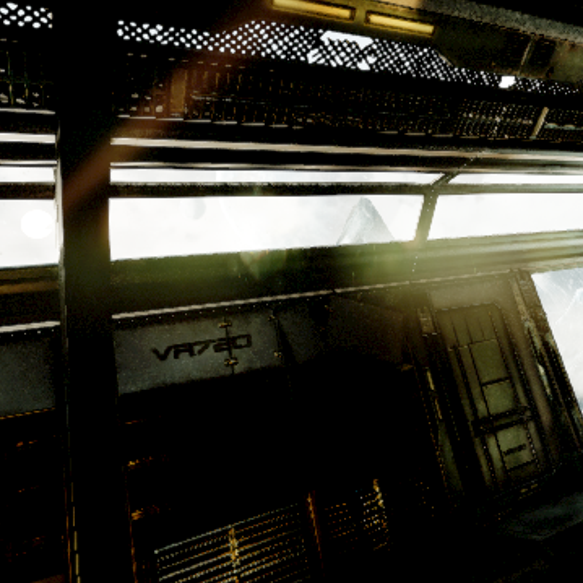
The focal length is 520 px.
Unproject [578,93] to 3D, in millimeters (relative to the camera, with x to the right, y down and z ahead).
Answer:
(2970, -2058, 4980)

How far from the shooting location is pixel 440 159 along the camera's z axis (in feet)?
16.2

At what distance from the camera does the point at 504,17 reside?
3.94m

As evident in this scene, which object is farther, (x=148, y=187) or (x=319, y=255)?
(x=319, y=255)

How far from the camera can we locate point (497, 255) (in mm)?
6693

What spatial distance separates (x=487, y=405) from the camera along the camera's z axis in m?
6.27

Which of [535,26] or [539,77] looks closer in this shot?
[535,26]

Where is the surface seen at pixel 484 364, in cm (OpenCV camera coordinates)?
(240, 88, 643)

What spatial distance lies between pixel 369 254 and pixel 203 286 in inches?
73.6

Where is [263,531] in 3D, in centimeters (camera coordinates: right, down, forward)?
(-23, 210, 493)

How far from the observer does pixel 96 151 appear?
122 inches

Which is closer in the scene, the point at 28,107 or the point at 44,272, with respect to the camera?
the point at 28,107

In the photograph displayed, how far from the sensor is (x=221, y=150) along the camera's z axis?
397 cm

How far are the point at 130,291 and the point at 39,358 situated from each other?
0.88 metres

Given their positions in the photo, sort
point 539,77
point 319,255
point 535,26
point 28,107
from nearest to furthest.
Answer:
point 28,107 → point 535,26 → point 539,77 → point 319,255

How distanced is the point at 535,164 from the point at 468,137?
1.41 metres

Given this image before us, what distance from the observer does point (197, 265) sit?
16.2 ft

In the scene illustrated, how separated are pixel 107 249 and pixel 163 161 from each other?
900 millimetres

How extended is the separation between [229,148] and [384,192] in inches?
81.1

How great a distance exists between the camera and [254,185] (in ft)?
15.5

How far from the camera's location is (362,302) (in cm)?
591

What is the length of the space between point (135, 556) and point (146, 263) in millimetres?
2353

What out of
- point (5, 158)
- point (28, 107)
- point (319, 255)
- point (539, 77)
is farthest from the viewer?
point (319, 255)
